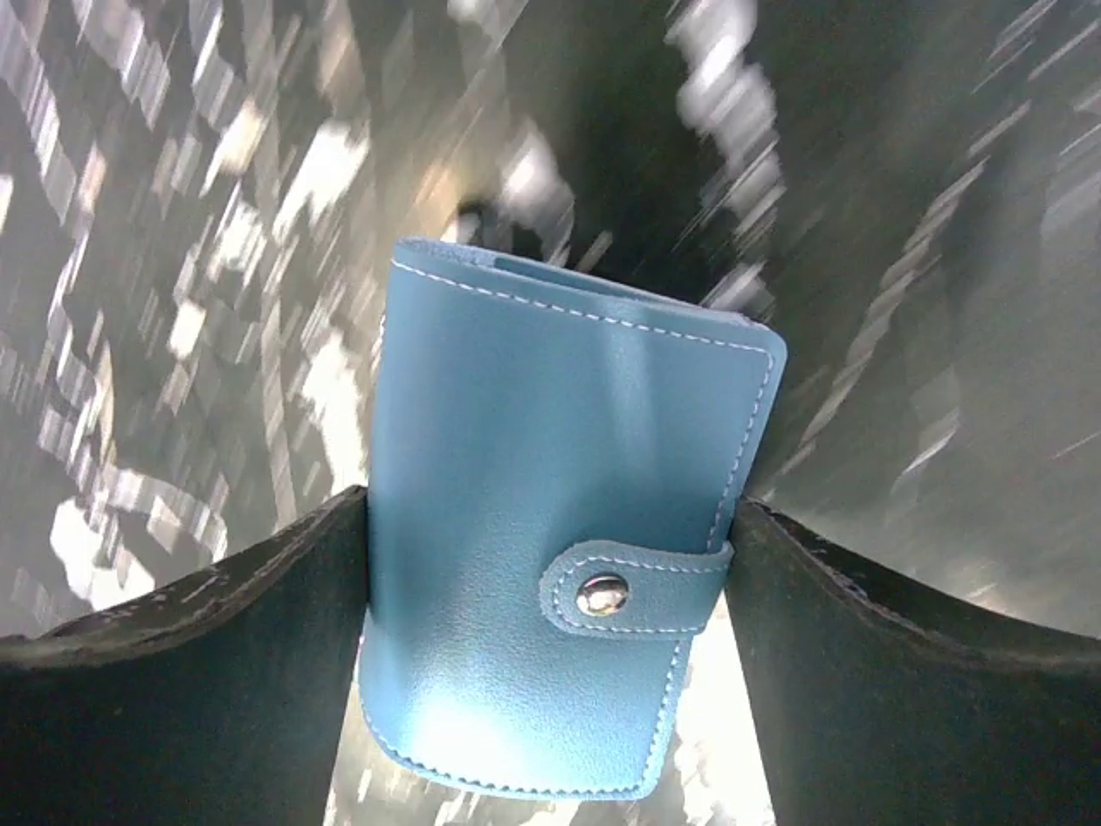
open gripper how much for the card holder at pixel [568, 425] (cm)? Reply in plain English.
My estimate is 7 centimeters.
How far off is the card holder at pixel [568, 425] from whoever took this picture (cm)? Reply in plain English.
It's 12 centimeters away.
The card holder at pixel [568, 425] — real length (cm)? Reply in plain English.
My estimate is 11 centimeters.
